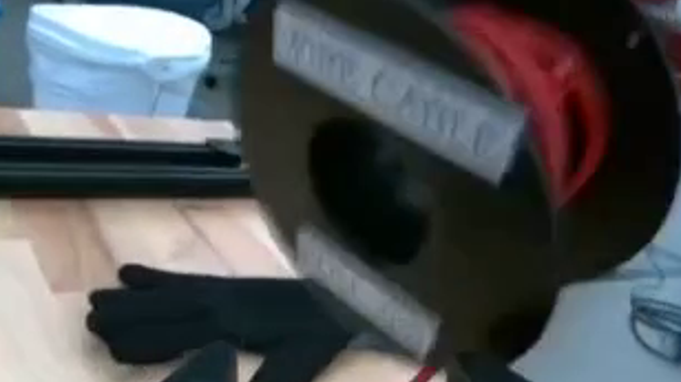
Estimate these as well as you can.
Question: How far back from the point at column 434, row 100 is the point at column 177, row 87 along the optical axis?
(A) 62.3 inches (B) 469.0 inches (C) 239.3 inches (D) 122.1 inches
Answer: (A) 62.3 inches

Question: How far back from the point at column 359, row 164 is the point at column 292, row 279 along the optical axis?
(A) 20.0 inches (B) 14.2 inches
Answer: (B) 14.2 inches

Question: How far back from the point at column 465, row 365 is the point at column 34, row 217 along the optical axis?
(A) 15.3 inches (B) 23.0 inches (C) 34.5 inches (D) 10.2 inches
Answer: (A) 15.3 inches

